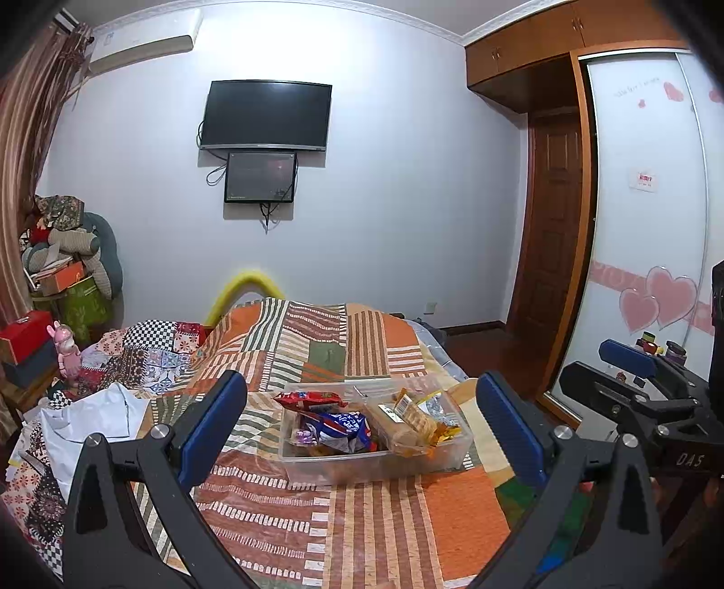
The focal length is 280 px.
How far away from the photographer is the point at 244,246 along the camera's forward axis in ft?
4.96

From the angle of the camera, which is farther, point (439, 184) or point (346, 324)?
point (439, 184)

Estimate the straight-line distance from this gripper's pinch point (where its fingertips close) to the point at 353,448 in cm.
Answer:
23.4

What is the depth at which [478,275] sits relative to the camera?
7.113 ft

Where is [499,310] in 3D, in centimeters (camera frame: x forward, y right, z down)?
(239.8, 129.0, 16.1)

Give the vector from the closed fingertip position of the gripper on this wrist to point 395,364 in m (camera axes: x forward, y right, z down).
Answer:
(0.643, 0.093, 0.166)

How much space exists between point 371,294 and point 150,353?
55.10 inches

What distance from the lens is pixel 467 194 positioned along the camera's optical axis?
191.3cm

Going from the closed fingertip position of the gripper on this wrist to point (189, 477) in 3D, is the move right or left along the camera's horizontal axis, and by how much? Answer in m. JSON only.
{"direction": "left", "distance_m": 0.051}

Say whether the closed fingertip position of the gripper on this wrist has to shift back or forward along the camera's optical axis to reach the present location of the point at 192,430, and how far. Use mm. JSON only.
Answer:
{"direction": "back", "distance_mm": 63}

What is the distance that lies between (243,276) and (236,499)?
1426mm

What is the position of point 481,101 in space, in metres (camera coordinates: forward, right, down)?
(1.722, 0.971, -1.568)

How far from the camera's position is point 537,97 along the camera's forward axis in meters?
1.44

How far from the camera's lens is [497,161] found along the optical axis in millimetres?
1923

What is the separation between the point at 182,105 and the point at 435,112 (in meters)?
1.69

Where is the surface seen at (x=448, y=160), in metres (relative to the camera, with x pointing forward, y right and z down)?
(1.780, 0.615, -0.956)

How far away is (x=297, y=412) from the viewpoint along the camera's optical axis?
0.36m

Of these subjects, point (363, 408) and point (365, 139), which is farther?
point (365, 139)

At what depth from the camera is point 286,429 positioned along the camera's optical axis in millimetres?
333

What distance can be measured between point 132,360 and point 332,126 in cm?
159.8

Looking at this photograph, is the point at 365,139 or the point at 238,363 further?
the point at 365,139

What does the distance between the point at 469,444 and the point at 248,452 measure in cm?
32.2

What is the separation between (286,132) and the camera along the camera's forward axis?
4.361ft

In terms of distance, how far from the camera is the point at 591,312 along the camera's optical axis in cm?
102.8

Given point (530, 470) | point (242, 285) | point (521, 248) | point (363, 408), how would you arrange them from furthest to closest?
point (521, 248), point (242, 285), point (363, 408), point (530, 470)

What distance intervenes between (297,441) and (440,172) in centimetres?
191.1

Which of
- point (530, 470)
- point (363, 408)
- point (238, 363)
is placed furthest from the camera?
point (238, 363)
